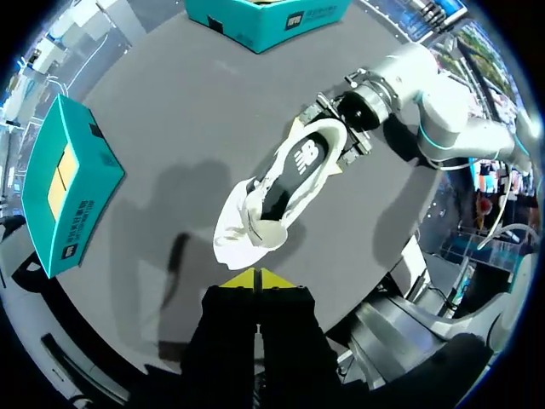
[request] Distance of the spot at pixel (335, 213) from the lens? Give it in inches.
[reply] 13.7
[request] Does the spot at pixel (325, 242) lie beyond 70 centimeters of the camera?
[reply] no
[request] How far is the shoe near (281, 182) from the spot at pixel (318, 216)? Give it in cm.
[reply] 11.0
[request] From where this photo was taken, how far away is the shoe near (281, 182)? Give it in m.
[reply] 0.295
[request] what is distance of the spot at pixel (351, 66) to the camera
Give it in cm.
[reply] 33.0
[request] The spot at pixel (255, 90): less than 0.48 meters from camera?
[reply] yes
